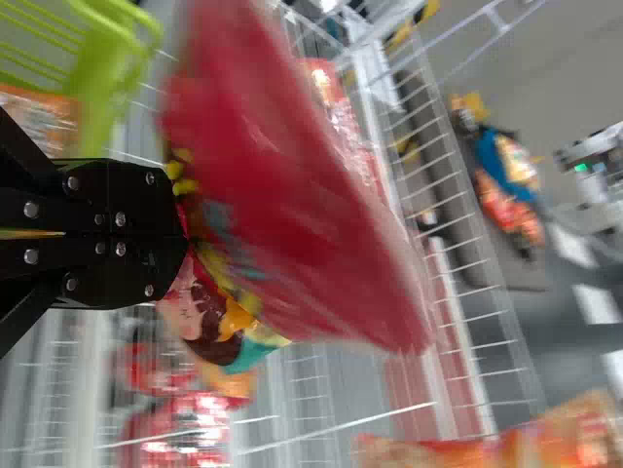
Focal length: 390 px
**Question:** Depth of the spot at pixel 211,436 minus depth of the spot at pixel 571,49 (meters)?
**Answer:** -0.87 m

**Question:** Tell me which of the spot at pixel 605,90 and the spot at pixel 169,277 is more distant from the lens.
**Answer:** The spot at pixel 605,90

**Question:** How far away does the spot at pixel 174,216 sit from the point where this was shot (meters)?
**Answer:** 0.16 m

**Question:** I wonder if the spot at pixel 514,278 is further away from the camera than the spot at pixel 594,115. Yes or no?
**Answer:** No

